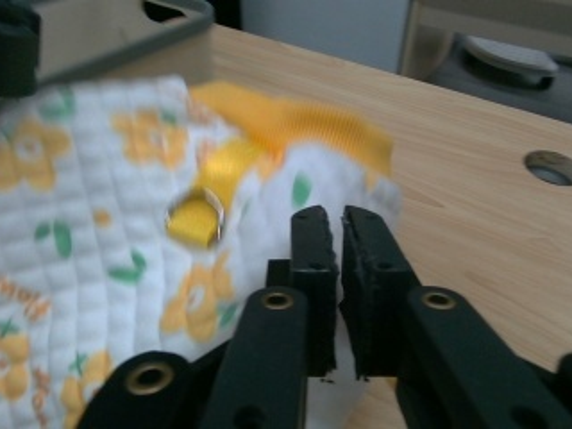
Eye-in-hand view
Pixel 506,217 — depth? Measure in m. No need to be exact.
0.29 m.
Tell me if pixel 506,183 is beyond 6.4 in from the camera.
Yes.
